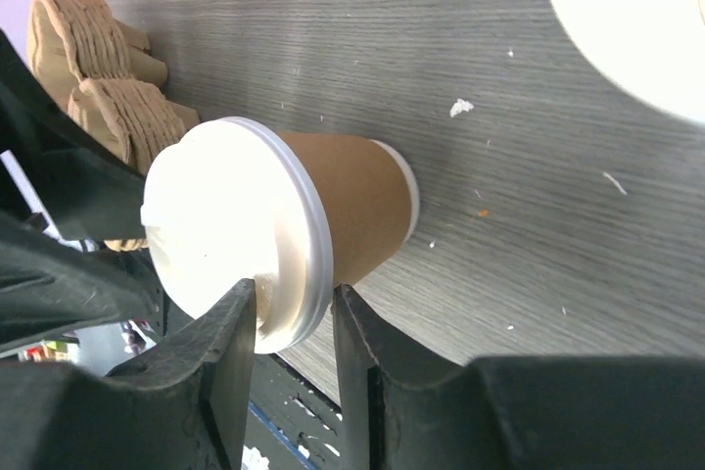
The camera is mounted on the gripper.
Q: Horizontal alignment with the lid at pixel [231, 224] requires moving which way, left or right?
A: Left.
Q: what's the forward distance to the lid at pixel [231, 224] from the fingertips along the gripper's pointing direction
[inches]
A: ~0.6 inches.
